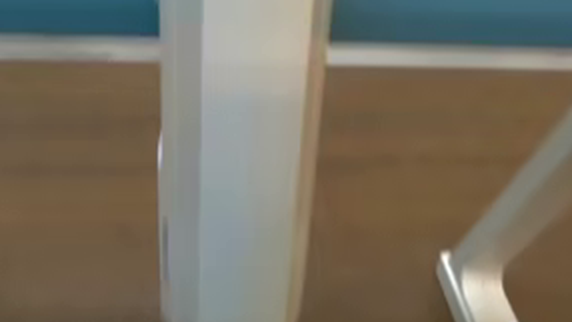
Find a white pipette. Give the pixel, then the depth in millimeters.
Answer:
(233, 109), 98 millimeters

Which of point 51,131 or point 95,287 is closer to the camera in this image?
point 95,287

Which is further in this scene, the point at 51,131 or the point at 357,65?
the point at 357,65

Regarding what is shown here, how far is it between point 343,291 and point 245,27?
0.265 metres

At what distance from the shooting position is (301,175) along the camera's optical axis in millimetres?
104

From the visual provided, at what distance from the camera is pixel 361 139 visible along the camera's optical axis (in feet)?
1.430

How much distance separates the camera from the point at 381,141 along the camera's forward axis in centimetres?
43.6

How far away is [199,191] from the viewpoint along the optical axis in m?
0.102

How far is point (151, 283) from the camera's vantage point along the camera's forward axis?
0.332 meters

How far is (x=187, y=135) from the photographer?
10.1cm

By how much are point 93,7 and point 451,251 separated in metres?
0.302

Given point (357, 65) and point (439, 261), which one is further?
point (357, 65)

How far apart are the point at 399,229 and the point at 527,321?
0.080 m

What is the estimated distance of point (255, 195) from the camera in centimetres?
10.2

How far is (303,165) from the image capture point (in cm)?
10.4

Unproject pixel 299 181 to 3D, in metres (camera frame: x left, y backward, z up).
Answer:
(-0.002, -0.104, -0.003)

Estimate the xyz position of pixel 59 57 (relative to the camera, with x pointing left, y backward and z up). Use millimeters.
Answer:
(165, -462, 76)
